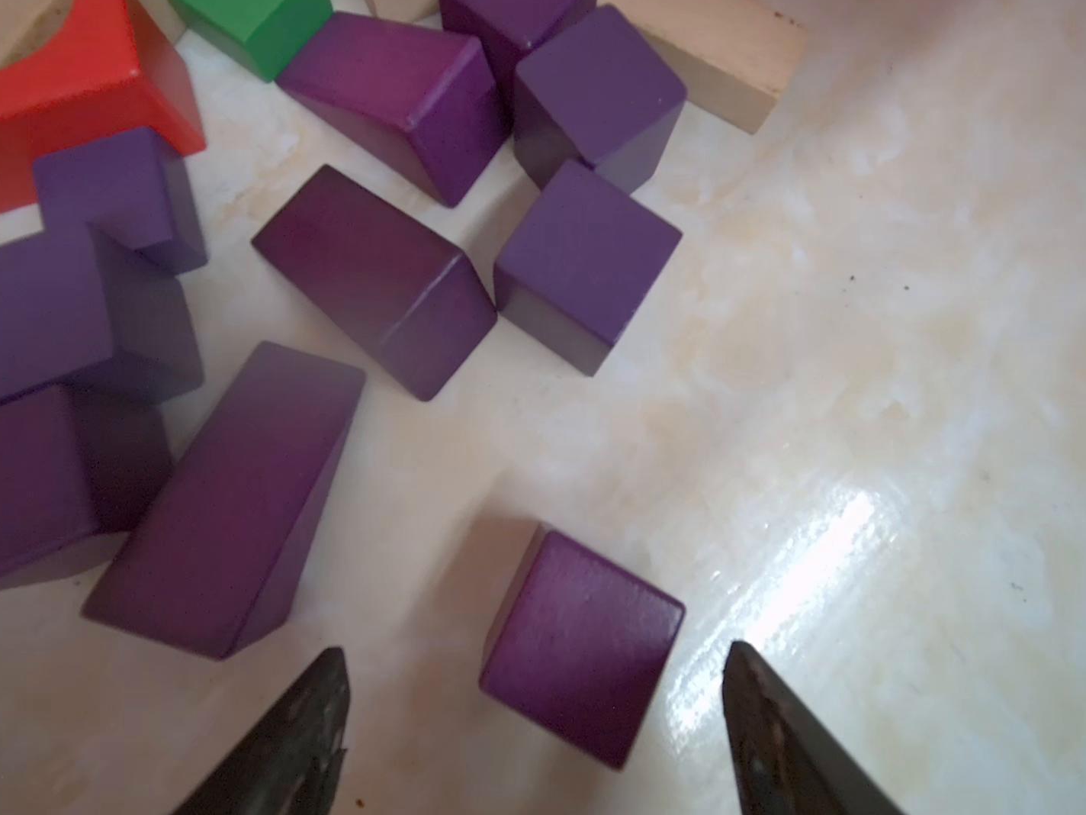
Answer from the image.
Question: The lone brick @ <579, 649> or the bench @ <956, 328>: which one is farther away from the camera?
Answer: Looks like the bench.

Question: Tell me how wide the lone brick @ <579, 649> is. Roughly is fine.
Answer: Close to 3 centimeters.

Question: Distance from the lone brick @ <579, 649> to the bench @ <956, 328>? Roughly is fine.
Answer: Roughly 13 centimeters.

